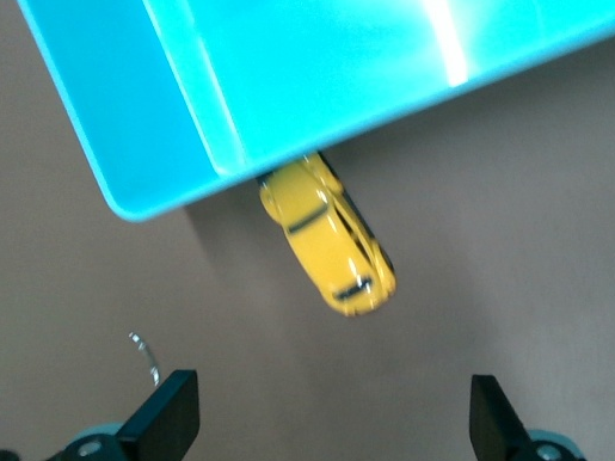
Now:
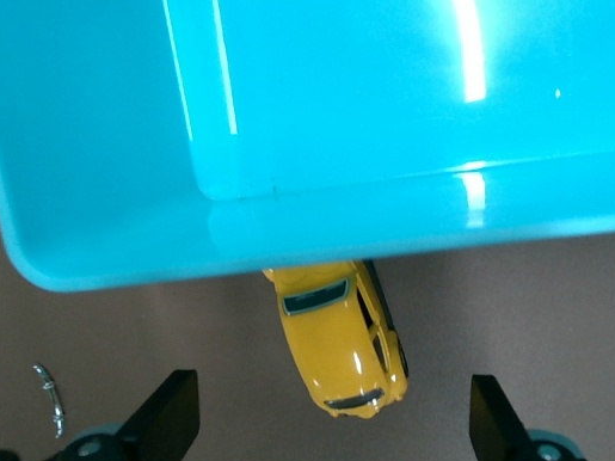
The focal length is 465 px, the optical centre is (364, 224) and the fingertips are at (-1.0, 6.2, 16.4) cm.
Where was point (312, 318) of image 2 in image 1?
[307, 233]
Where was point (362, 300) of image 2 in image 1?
[340, 214]
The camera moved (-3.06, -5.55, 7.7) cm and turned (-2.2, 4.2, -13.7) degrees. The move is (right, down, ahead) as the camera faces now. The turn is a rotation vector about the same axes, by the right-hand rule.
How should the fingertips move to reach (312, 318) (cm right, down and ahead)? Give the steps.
Match in image 1: (307, 233)
Lens distortion: small
Without the rotation = (307, 233) rotated by (2.2, -4.2, 13.7) degrees = (274, 197)
Disparity in y = 197 - 318 = -121 px
Pixels from centre = 197 - 224 = -27 px
Depth = (focal length * move down - pixels from centre * move ahead) / disparity = (465 * (-5.55) - (-27) * 7.7) / (-121) = (-2580.75 - (-207.9)) / (-121) = -2372.85 / (-121) = 19.6 cm
Right of the camera = (x - centre x) * depth / focal length = (312 - 364) * 19.6 / 465 = -2.2 cm
Down from the camera = (y - centre y) * depth / focal length = (318 - 224) * 19.6 / 465 = 4.0 cm
From the fingertips = (right, down, depth) - fingertips = (-2.2, 4.0, 19.6) - (-1.0, 6.2, 16.4) = (-1.2, -2.2, 3.2) cm
Would the fingertips close on that exact spot? no
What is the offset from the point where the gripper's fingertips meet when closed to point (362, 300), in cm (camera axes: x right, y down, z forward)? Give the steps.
Match in image 1: (340, 214)
Lens distortion: small
Without the rotation = (340, 214) rotated by (2.2, -4.2, 13.7) degrees = (311, 187)
Disparity in y = 187 - 300 = -113 px
Pixels from centre = 187 - 224 = -37 px
Depth = (focal length * move down - pixels from centre * move ahead) / disparity = (465 * (-5.55) - (-37) * 7.7) / (-113) = (-2580.75 - (-284.9)) / (-113) = -2295.85 / (-113) = 20.3 cm
Right of the camera = (x - centre x) * depth / focal length = (362 - 364) * 20.3 / 465 = -0.1 cm
Down from the camera = (y - centre y) * depth / focal length = (300 - 224) * 20.3 / 465 = 3.3 cm
From the fingertips = (right, down, depth) - fingertips = (-0.1, 3.3, 20.3) - (-1.0, 6.2, 16.4) = (0.9, -2.9, 3.9) cm
Would the fingertips close on that exact spot? no
